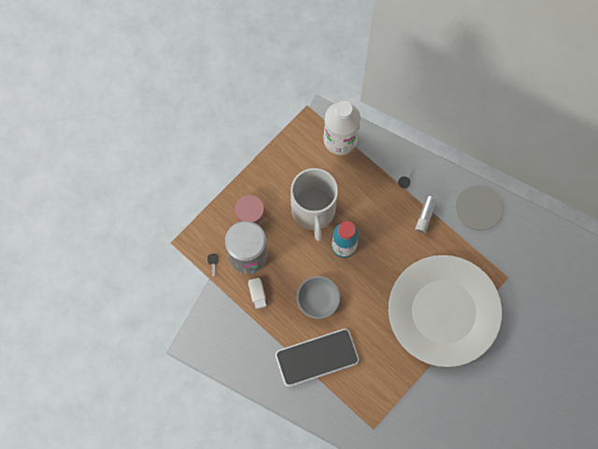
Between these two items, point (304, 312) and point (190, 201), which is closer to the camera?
point (304, 312)

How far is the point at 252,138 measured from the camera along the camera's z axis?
2.75m

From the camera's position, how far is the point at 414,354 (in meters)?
1.93

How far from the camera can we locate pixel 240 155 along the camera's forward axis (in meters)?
2.74

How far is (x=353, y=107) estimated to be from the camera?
195.8 centimetres

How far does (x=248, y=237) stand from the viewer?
1896mm

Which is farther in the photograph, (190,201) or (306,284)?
(190,201)

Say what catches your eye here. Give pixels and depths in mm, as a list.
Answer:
- mug [314,197]: 2028 mm
- cylinder [249,209]: 1998 mm

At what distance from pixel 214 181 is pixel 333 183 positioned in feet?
2.74

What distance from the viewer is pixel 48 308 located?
103.49 inches

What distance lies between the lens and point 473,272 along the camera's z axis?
6.478 ft

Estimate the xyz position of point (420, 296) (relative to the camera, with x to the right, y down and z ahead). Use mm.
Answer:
(227, 134, 1973)

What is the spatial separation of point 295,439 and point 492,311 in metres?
0.78

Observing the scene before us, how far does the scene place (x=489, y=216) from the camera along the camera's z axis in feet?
6.62

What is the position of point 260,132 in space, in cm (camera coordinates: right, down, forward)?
(-10.2, -24.2, 276.1)

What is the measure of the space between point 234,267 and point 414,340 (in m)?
0.36

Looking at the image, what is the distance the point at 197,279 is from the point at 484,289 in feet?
2.99

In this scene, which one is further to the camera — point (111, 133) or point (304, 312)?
point (111, 133)
